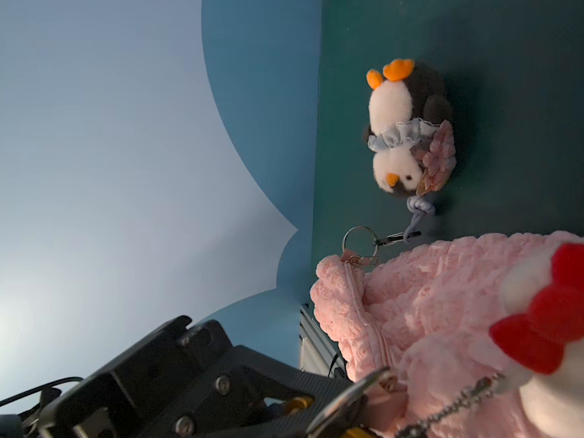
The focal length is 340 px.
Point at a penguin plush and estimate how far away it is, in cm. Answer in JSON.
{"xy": [408, 136], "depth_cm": 28.9}
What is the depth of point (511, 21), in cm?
25.0
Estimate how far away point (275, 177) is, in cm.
67.9
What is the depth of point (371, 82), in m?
0.31
